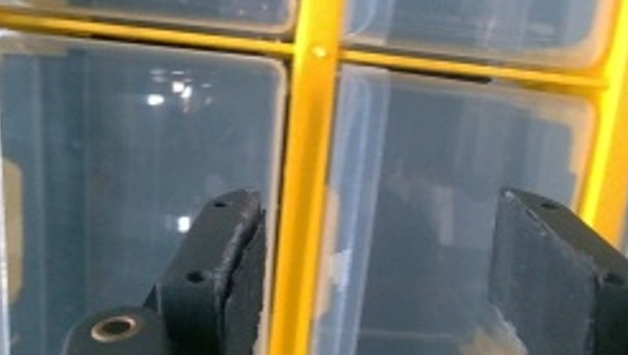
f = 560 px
The distance from the camera to the surface at 11,320 is 6 in.
The surface at 524,118 is at a depth of 7 in.
The z-distance from the camera to the surface at 402,162 is 7 in.
The depth offset of the surface at 542,190 relative to the surface at 49,14 is 1 in.
In this image, the depth of the surface at 445,42 is roughly 6 in.
The camera depth at the surface at 3,307 is 6 in.
A string stretched from the surface at 542,190 to the surface at 402,162 would measure 2 in.
